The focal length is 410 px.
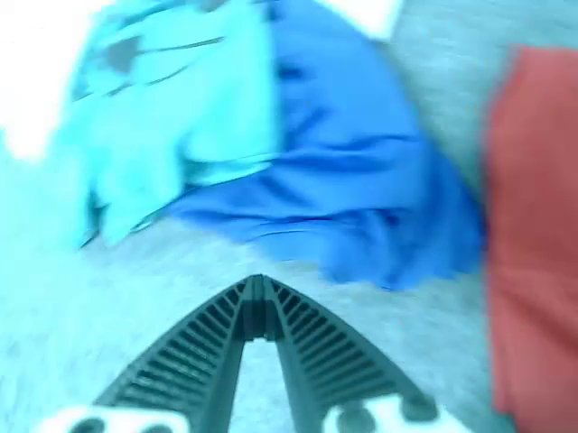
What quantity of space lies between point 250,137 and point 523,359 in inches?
8.08

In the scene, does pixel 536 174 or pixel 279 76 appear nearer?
pixel 279 76

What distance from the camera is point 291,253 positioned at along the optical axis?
0.247 meters

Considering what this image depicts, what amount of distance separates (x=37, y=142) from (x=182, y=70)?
118 mm

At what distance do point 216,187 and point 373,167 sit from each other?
0.104 m

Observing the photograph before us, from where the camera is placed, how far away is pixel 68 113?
0.257m

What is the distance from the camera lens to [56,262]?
0.307 m

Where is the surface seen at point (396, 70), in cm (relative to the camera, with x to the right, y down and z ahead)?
(7.0, -9.5, 26.4)

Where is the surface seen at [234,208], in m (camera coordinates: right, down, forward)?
(-0.035, -0.006, 0.265)

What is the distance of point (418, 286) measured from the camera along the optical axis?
0.255 meters

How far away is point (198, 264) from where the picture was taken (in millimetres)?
285

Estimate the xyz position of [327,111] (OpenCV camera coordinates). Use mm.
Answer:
(22, -58, 224)

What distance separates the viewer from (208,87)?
0.214 m

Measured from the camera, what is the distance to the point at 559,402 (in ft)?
0.773

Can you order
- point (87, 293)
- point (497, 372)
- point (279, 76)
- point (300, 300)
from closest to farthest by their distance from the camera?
point (300, 300), point (279, 76), point (497, 372), point (87, 293)

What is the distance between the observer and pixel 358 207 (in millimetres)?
224

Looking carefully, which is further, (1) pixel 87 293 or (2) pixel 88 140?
(1) pixel 87 293

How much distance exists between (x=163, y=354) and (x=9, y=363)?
29.4 cm

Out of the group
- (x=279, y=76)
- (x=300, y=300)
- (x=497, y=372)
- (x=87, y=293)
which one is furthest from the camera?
(x=87, y=293)

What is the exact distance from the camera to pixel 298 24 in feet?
0.697

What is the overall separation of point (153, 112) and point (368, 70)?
0.387 feet

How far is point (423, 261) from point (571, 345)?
0.100m

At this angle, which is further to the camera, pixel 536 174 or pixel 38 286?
pixel 38 286
